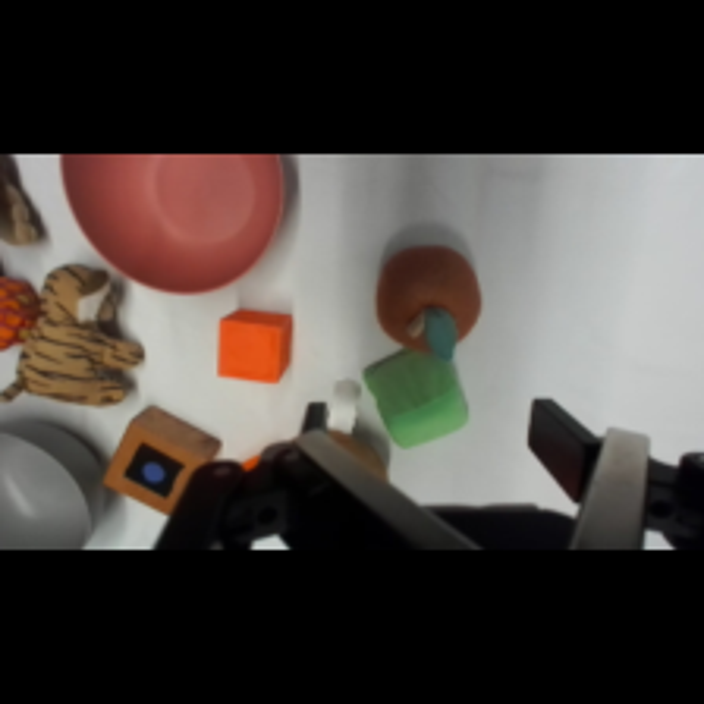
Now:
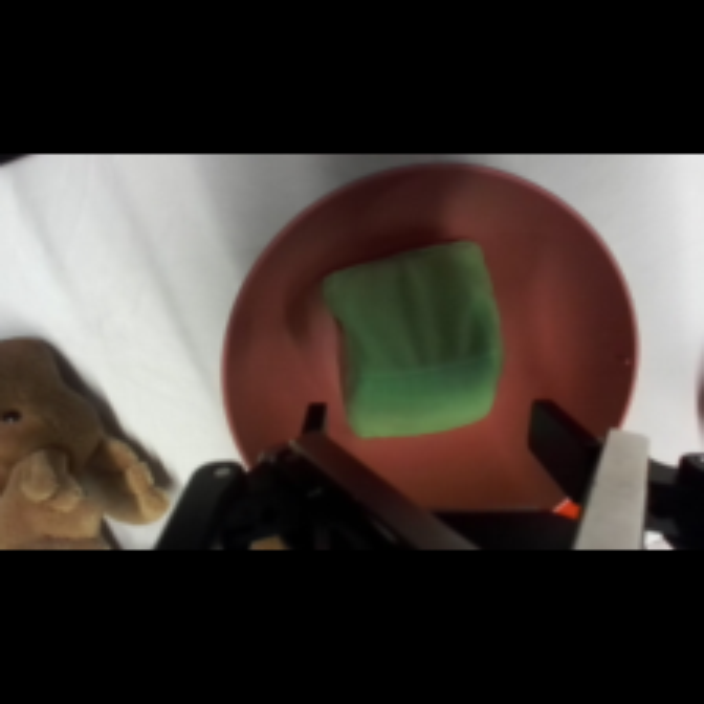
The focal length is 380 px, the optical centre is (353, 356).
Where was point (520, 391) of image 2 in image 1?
[257, 229]
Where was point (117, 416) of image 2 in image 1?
[22, 174]
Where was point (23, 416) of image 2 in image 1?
out of view
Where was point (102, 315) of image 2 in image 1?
out of view
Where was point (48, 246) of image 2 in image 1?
out of view
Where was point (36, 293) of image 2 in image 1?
out of view
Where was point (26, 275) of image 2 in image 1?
out of view
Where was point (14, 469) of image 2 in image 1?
out of view
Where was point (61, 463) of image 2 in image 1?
out of view
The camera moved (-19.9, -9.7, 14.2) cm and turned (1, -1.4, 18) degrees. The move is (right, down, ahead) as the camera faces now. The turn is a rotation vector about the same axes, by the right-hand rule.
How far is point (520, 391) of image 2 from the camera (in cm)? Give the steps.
In image 1: (257, 229)
Lens distortion: small
Without the rotation = (257, 229) rotated by (-1, 1.4, -18) degrees = (234, 271)
Parallax in x = 234 − 520 = -286 px
Pixels from centre = 234 − 353 = -119 px
Depth = (focal length × move right − pixels from centre × move ahead) / parallax = (380 × (-19.9) − (-119) × 14.2) / (-286) = (-7562 − (-1689.8)) / (-286) = -5872.2 / (-286) = 20.5 cm
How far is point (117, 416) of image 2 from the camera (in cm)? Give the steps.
In image 1: (22, 174)
Lens distortion: small
Without the rotation = (22, 174) rotated by (-1, 1.4, -18) degrees = (2, 292)
Parallax in y = 292 − 416 = -124 px
Pixels from centre = 292 − 356 = -64 px
Depth = (focal length × move down − pixels from centre × move ahead) / parallax = (380 × (-9.7) − (-64) × 14.2) / (-124) = (-3686 − (-908.8)) / (-124) = -2777.2 / (-124) = 22.4 cm
